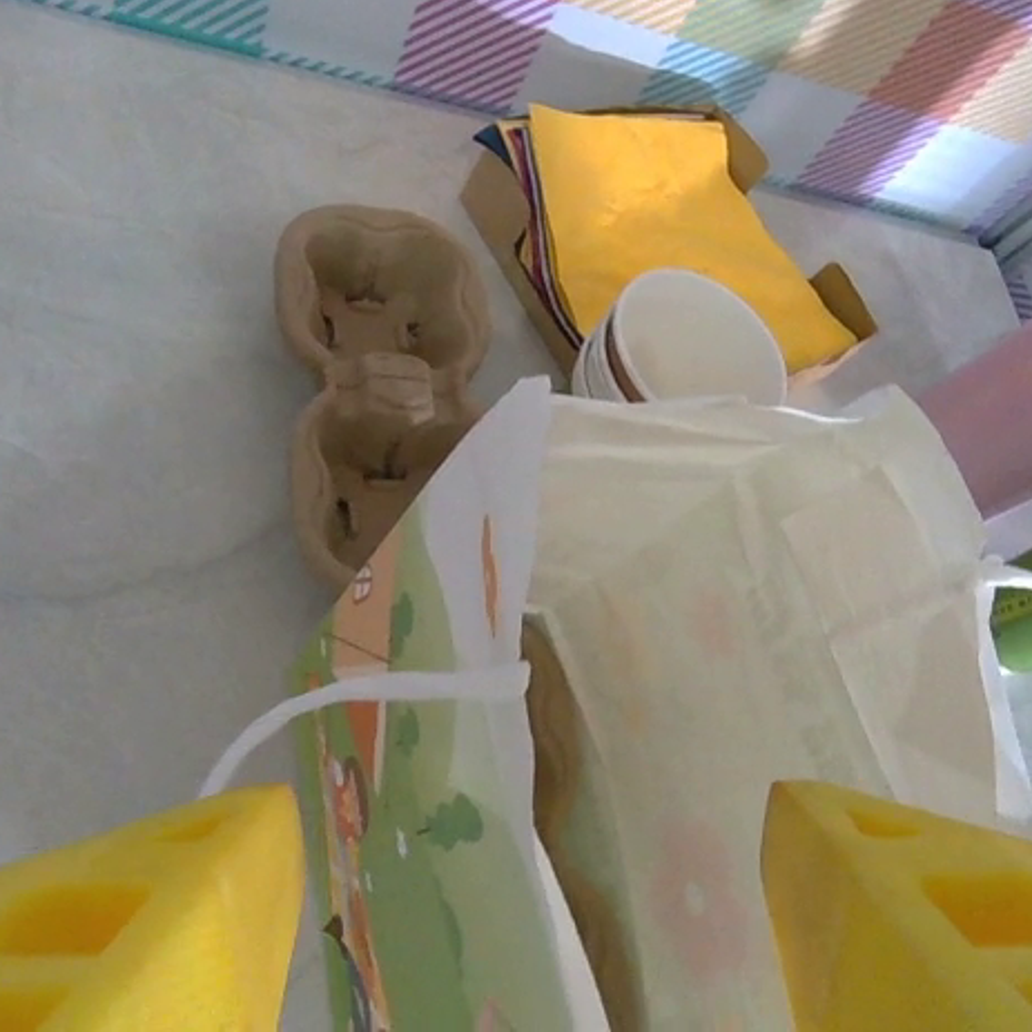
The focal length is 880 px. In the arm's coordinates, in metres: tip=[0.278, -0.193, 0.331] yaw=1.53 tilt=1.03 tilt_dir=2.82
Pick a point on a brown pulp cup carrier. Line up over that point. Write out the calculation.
Brown pulp cup carrier: at (371, 375)
Spot straight below the gripper: (195, 944)
Gap right in the image ≈ 0.032 m
Gap up in the image ≈ 0.240 m
Image right, in the arm's axes = (cos(yaw), sin(yaw)) = (cos(1.53), sin(1.53)) = (0.041, 0.999)
Image up, in the arm's axes = (-sin(yaw), cos(yaw)) = (-0.999, 0.041)
Move = gap right * image right + gap up * image up = 0.032 * (0.041, 0.999) + 0.240 * (-0.999, 0.041) = (-0.238, 0.042) m
Goal = tip + move = (0.278, -0.193) + (-0.238, 0.042) = (0.040, -0.151) m
Distance to move = sqrt((-0.238)^2 + 0.042^2) = 0.242 m
Lined up to begin with (within 0.02 m)? 0.242 >= 0.02, so no
